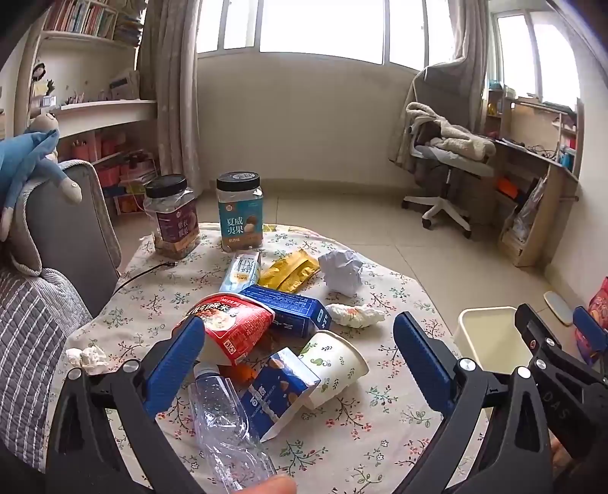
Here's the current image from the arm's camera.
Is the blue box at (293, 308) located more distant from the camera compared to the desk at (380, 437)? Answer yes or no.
Yes.
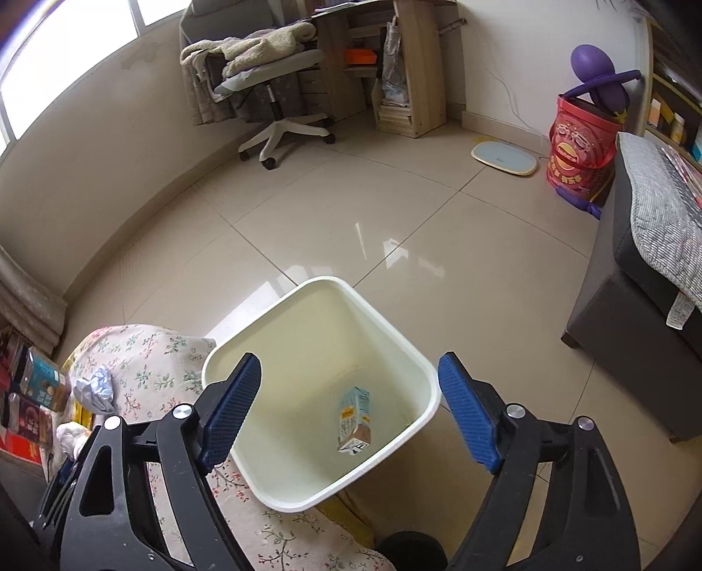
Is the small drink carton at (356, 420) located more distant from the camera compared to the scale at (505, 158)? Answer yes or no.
No.
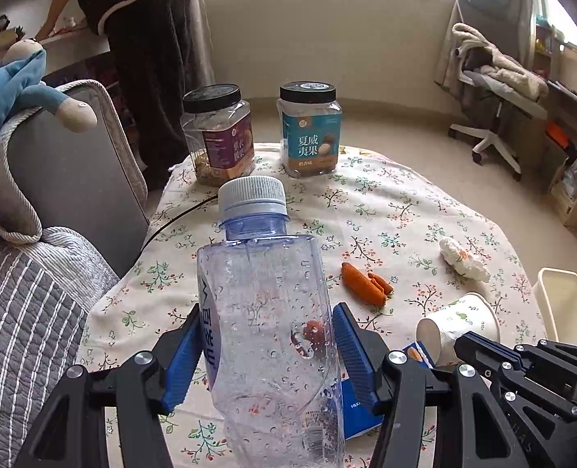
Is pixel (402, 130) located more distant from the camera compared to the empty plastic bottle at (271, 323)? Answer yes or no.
Yes.
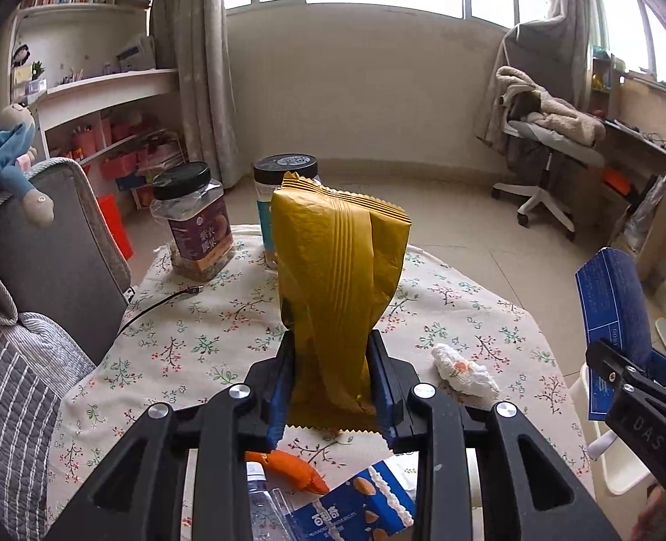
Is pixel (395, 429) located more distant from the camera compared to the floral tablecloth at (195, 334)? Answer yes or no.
No.
